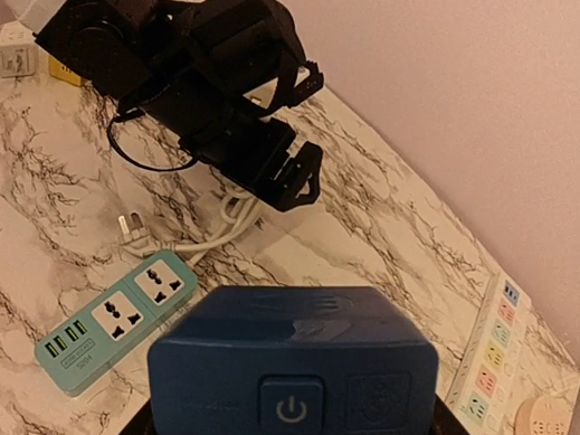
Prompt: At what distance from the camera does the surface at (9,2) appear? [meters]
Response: About 0.169 m

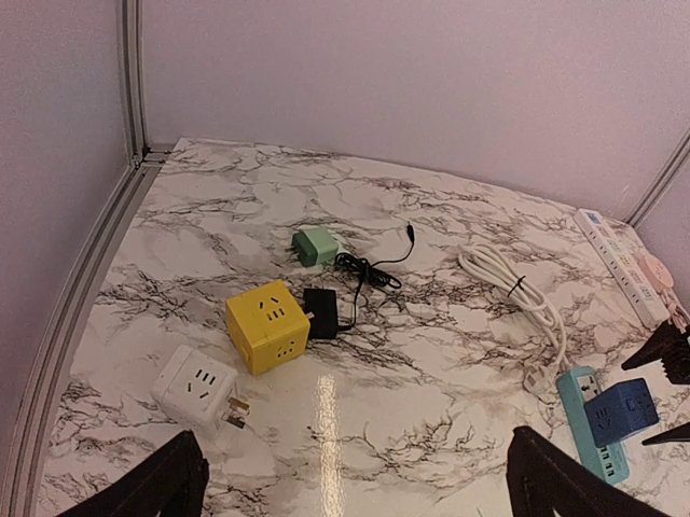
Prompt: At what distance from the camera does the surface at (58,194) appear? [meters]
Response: About 0.345 m

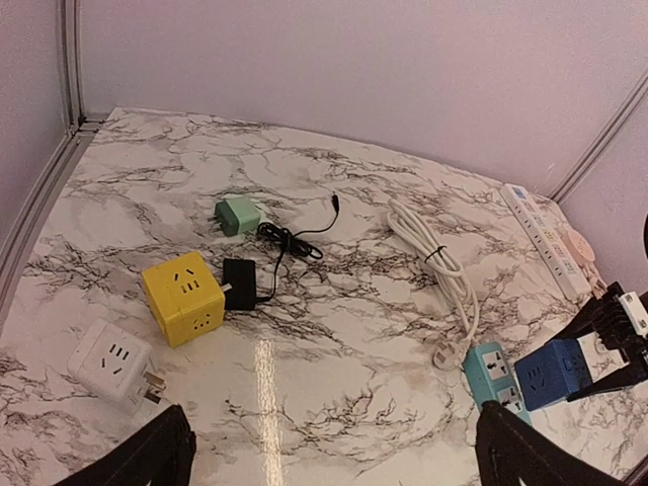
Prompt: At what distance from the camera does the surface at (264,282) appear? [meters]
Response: About 0.378 m

